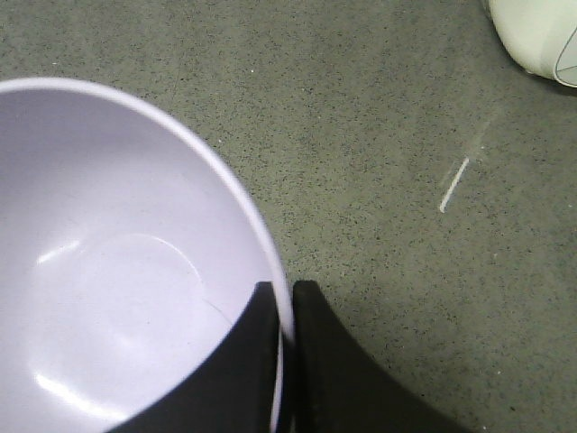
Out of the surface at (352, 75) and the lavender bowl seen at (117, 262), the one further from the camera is the surface at (352, 75).
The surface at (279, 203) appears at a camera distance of 45.8 cm.
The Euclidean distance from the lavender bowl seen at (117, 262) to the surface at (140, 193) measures 2.9 cm.
